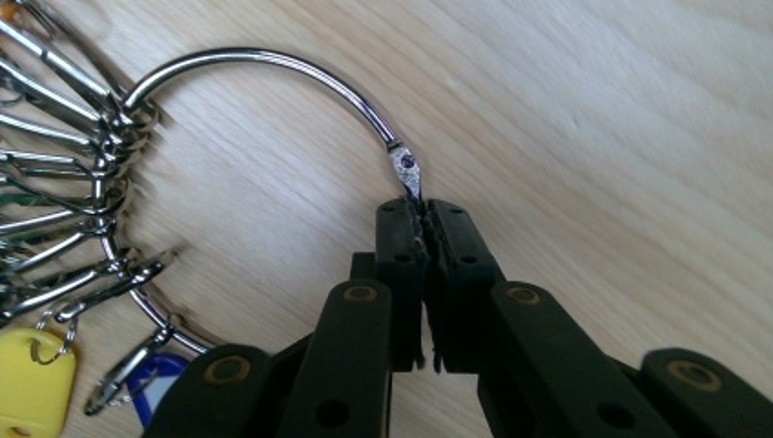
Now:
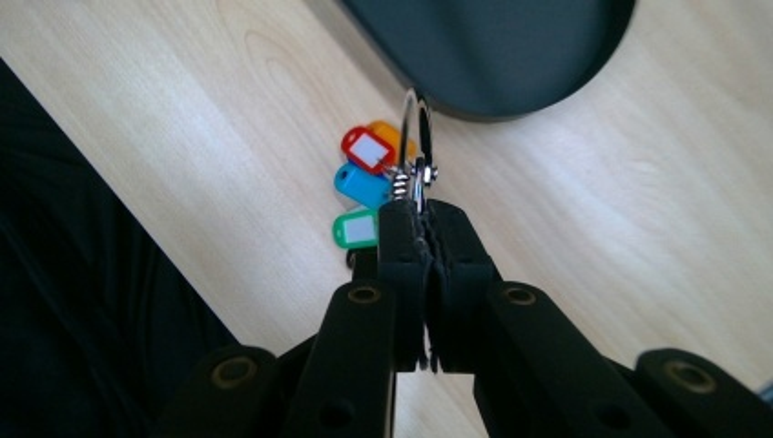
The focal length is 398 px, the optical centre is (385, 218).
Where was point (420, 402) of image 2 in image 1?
out of view
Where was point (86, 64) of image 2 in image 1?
out of view
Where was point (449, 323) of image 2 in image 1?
on the gripper
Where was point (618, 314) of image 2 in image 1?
[737, 207]
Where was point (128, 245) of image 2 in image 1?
out of view
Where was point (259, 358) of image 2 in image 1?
on the gripper
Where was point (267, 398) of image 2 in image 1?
on the gripper
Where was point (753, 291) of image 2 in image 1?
out of view
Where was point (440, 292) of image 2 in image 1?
on the gripper
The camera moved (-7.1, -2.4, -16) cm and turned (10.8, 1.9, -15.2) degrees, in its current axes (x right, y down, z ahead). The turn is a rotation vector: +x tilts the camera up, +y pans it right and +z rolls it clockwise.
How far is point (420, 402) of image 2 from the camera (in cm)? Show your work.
Match in image 1: out of view, so can't triangulate
Depth by eye ≈ 27.6 cm
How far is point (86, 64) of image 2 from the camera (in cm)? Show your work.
Match in image 1: out of view, so can't triangulate
Depth by eye ≈ 26.2 cm
